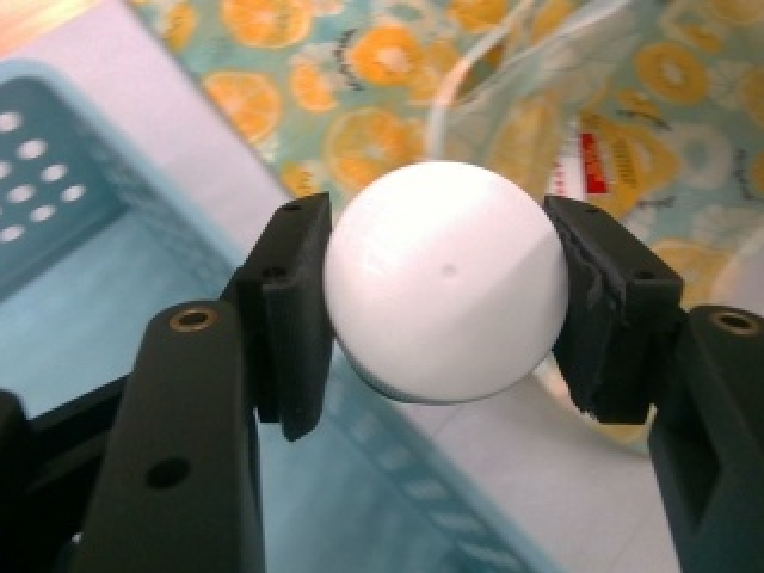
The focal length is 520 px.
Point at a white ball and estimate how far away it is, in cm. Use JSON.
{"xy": [447, 282], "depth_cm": 8.8}
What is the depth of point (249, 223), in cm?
25.3
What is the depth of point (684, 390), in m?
0.072
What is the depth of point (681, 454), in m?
0.072
